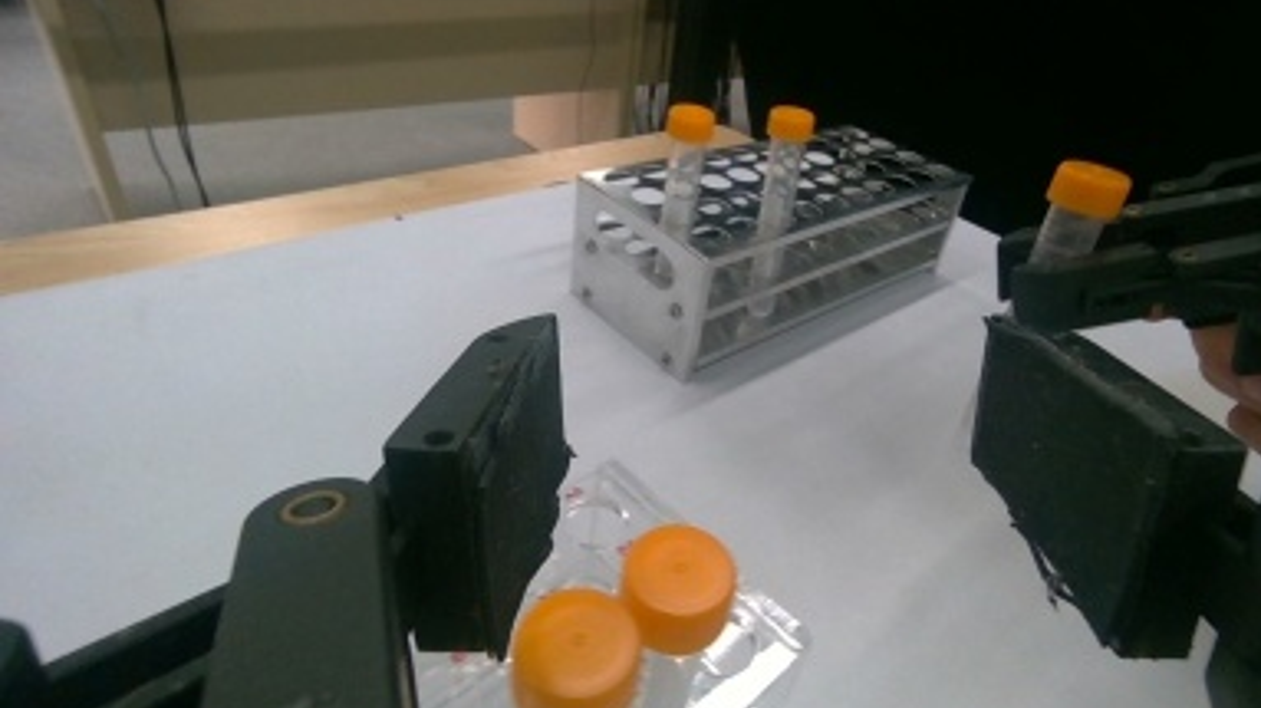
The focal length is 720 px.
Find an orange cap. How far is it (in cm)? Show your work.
Position in the image: (676, 571)
Edges: (678, 525), (678, 653)
Size in pixels = 653 - 525 = 128 px
Real size ≈ 2.2 cm
Depth = focal length · real size / size in pixels = 720 · 2.2 / 128 = 12.4 cm
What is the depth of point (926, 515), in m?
0.317
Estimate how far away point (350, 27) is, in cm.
142.3
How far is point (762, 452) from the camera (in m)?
0.334
